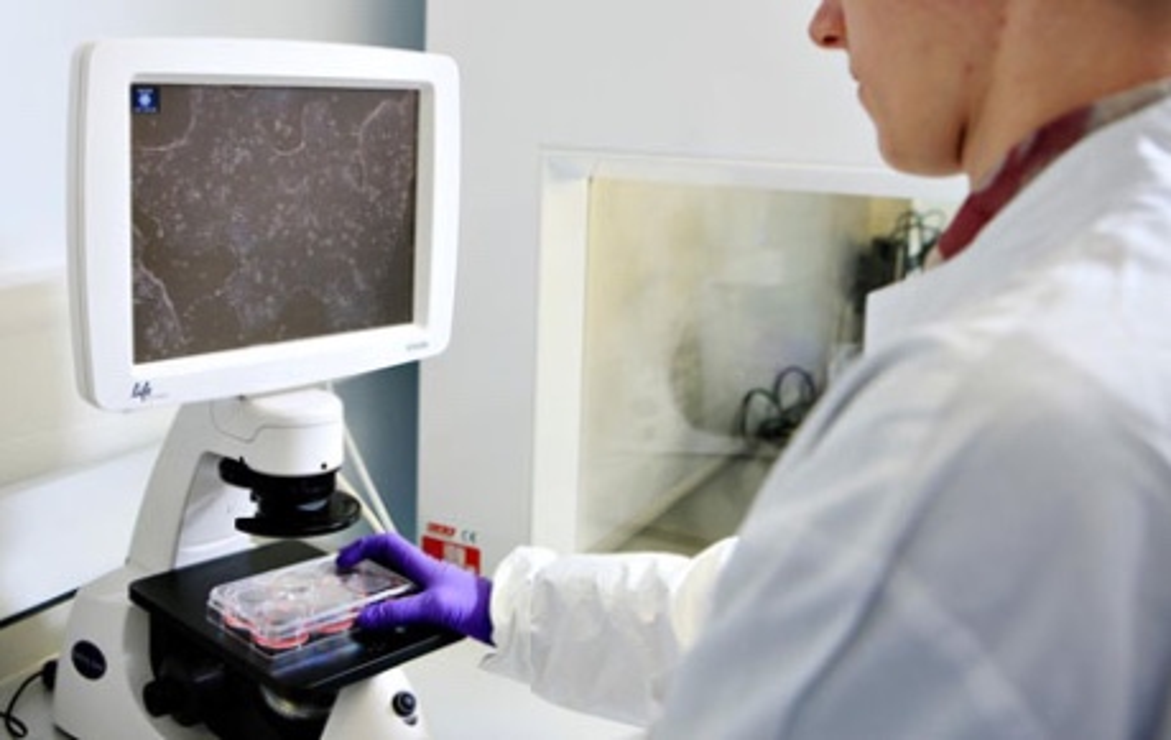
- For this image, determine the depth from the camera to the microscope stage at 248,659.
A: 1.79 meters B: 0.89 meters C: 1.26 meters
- C
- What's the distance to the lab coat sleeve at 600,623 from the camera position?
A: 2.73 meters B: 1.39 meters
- B
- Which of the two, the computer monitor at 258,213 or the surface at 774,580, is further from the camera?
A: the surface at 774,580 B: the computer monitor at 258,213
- B
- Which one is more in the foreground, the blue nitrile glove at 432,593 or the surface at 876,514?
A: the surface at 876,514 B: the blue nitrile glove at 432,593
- A
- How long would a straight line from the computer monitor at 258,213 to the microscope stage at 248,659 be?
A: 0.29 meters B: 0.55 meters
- A
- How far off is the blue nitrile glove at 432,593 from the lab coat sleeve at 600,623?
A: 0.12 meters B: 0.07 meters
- A
